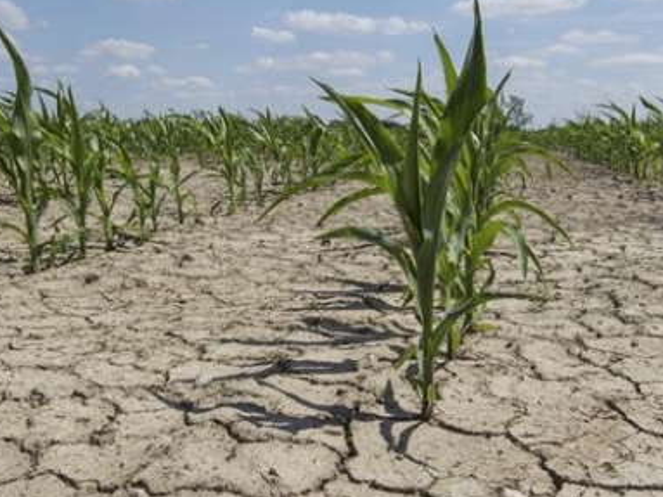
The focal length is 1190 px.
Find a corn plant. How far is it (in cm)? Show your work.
Pixel: (419, 198)
Endpoints: (426, 416), (437, 42)
Apparent span = √((437 - 426)² + (416 - 42)²) = 374 px
Physical span ≈ 32.0 cm
Depth = focal length · physical span / apparent span = 1190 · 32.0 / 374 = 101.8 cm
